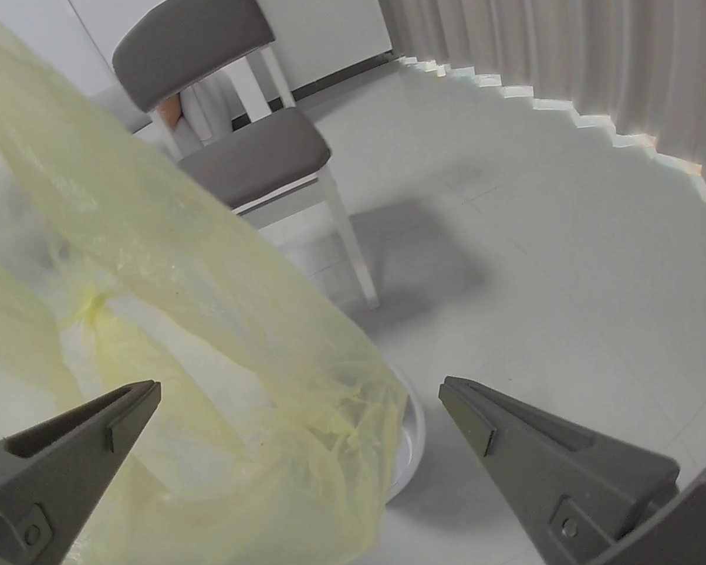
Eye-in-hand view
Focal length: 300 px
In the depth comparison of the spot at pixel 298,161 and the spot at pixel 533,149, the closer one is the spot at pixel 298,161.
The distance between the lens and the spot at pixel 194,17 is 453 mm.
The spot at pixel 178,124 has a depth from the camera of 1271 mm.
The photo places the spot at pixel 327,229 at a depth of 1015 mm.
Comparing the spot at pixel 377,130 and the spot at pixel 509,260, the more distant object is the spot at pixel 377,130.
